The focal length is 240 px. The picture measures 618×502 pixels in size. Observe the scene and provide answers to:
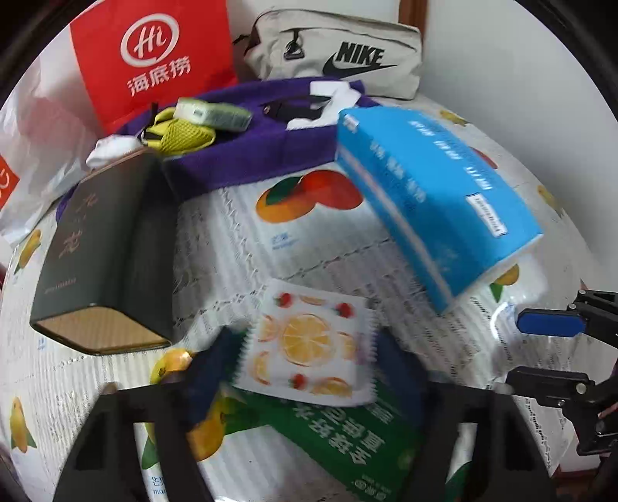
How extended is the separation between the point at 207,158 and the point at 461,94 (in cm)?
64.3

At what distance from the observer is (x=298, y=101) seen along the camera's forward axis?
22.3cm

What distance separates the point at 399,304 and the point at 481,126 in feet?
1.981

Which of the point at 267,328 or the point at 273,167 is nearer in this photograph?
the point at 267,328

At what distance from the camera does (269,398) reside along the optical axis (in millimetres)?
101

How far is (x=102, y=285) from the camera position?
0.069 meters

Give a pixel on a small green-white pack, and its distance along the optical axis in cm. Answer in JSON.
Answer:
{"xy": [212, 112], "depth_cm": 17.3}

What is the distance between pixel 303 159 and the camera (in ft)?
0.614

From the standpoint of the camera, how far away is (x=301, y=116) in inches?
8.70

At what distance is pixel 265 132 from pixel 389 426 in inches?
10.98

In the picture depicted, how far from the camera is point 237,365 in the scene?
105 mm

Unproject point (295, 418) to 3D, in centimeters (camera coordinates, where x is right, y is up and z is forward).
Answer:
(-0.4, -7.0, 9.5)

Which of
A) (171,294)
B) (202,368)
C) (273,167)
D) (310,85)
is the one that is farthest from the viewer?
(310,85)

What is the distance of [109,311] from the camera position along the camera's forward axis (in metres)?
0.070

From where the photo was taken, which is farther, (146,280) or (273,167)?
(273,167)

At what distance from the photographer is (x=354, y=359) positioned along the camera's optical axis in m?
0.111

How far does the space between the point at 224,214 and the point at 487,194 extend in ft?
0.580

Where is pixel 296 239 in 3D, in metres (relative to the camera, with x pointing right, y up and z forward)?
(-0.006, 0.019, 0.156)
